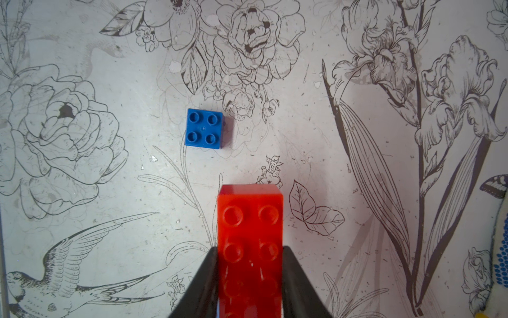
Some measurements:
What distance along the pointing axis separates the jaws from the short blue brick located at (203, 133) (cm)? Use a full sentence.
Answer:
The fingertips would draw level with the short blue brick located at (203, 133) after a forward move of 9.0 centimeters.
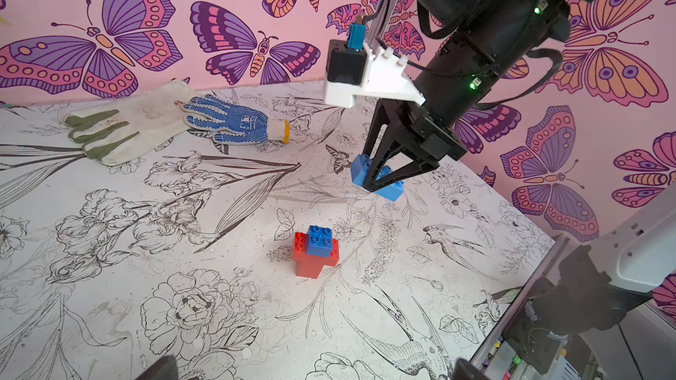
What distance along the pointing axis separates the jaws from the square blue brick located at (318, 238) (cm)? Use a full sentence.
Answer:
The fingertips would draw level with the square blue brick located at (318, 238) after a forward move of 24.9 centimeters.
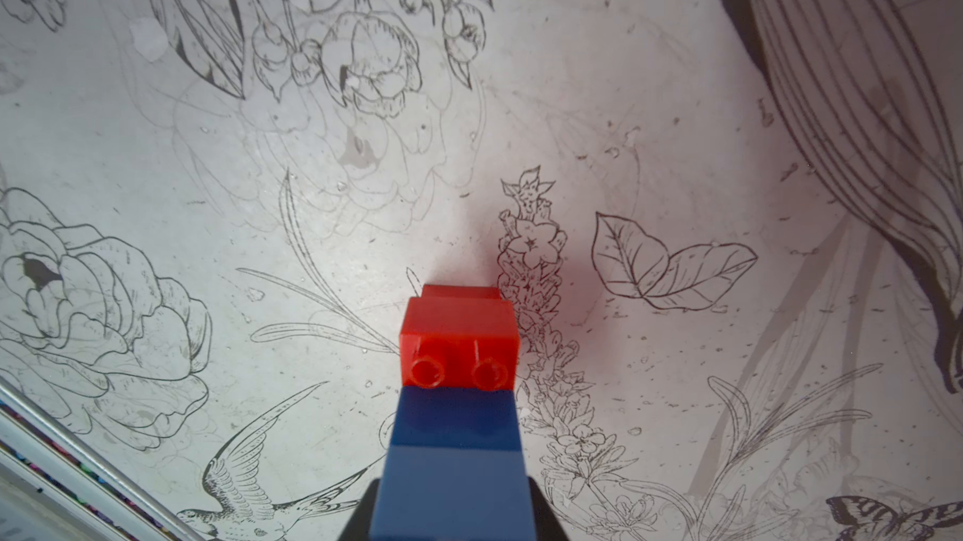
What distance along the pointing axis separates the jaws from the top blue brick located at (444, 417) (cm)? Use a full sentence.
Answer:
The fingertips would draw level with the top blue brick located at (444, 417) after a forward move of 0.6 centimeters.
